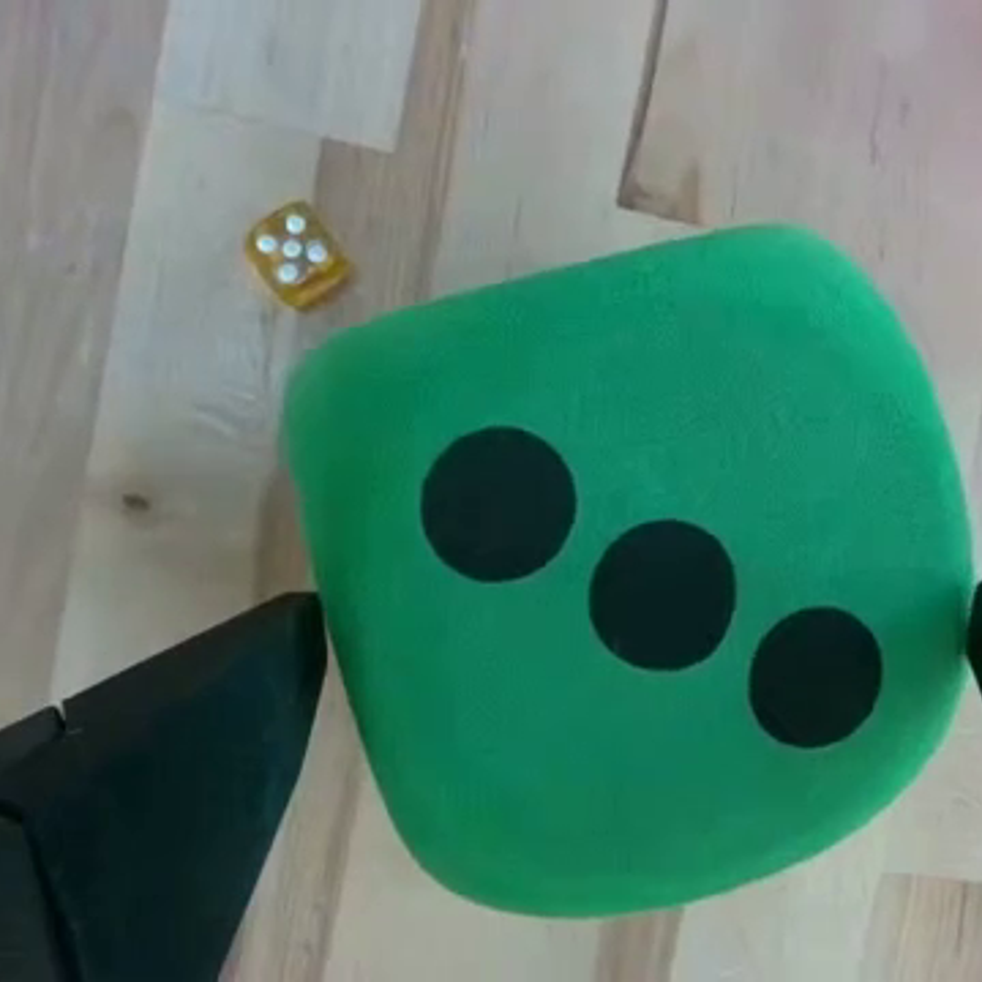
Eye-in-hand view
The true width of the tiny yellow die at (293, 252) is 1.5 centimetres.
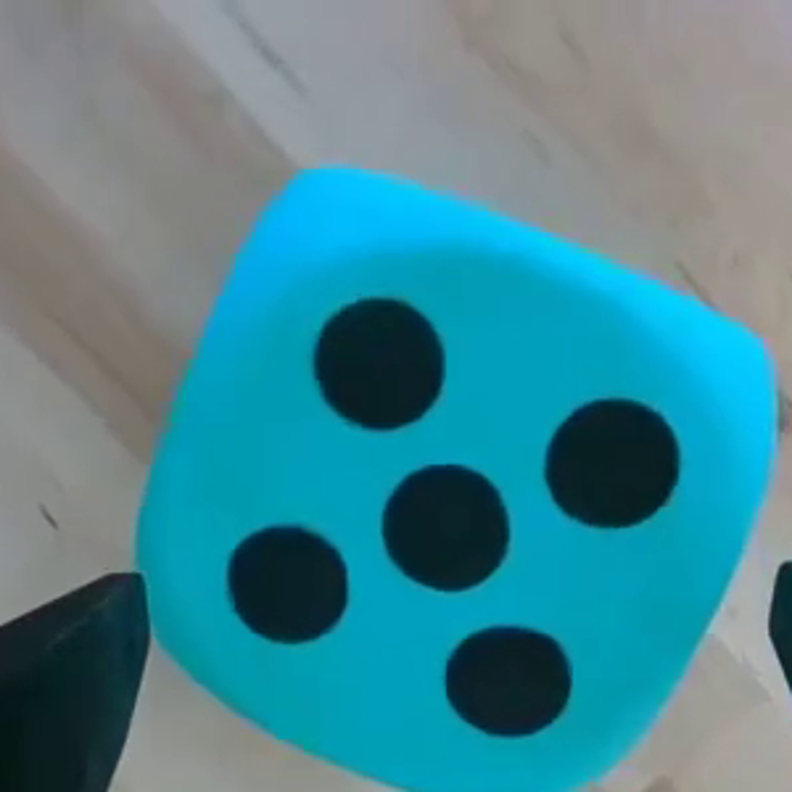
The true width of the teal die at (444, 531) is 8.0 centimetres.
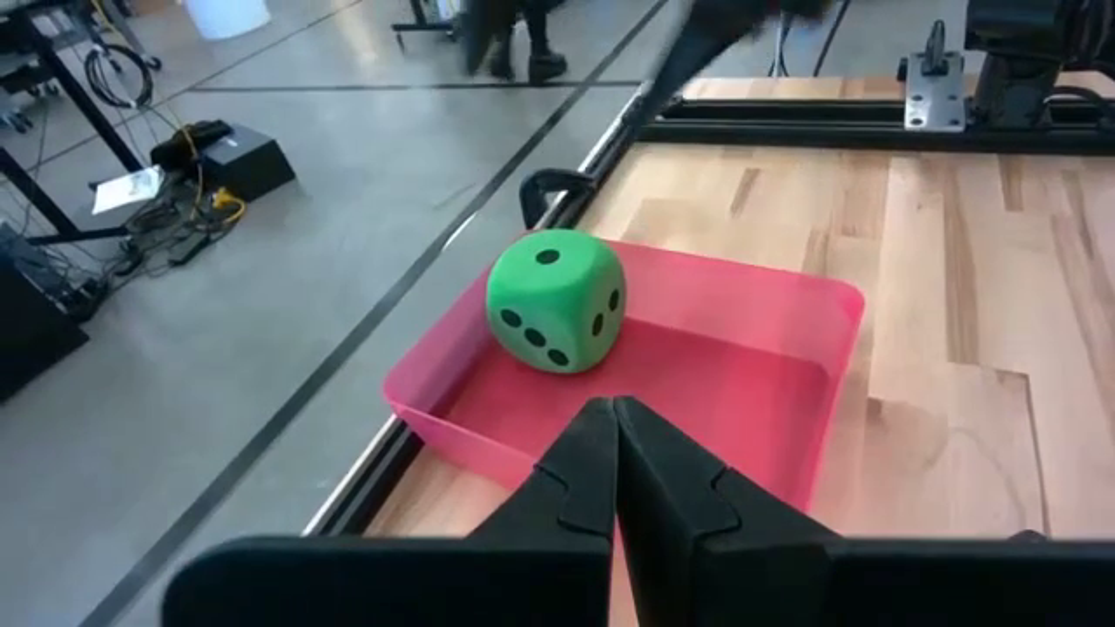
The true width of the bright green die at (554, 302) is 10.0 centimetres.
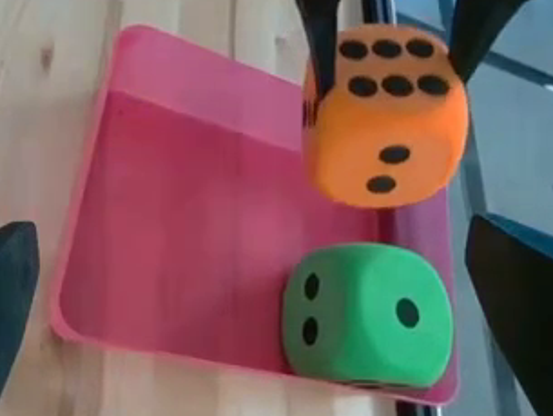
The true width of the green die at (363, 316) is 10.5 centimetres.
